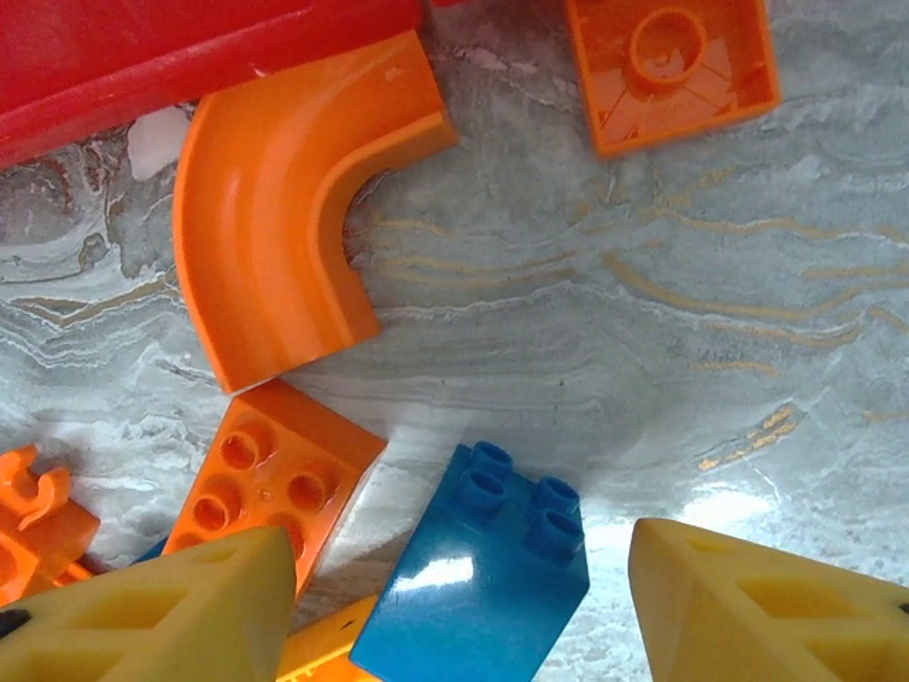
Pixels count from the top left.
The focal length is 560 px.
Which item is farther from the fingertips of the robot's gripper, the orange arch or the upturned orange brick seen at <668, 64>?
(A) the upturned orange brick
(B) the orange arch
A
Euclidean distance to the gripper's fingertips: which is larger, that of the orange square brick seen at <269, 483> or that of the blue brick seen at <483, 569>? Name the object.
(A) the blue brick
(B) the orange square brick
B
